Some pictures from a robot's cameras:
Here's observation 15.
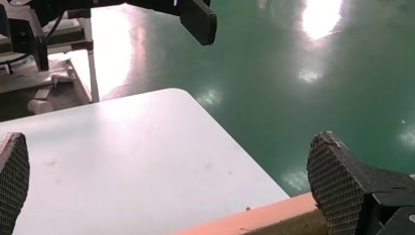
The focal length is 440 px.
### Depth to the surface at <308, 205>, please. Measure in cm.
51.2

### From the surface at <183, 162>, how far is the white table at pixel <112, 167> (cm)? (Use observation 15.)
14.9

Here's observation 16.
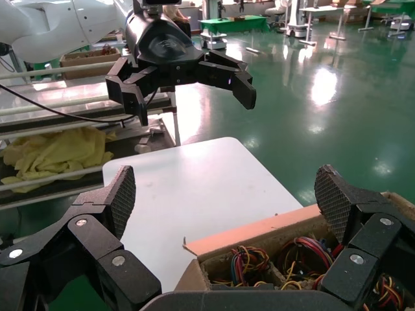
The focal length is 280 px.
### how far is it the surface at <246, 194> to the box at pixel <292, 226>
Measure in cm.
41.1

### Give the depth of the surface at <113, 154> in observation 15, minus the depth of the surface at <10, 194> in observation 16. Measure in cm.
-45.3

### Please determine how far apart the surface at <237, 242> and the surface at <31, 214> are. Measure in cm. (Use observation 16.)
197.4

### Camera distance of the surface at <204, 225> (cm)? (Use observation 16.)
76.5

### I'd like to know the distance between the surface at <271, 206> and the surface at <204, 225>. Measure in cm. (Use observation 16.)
21.1

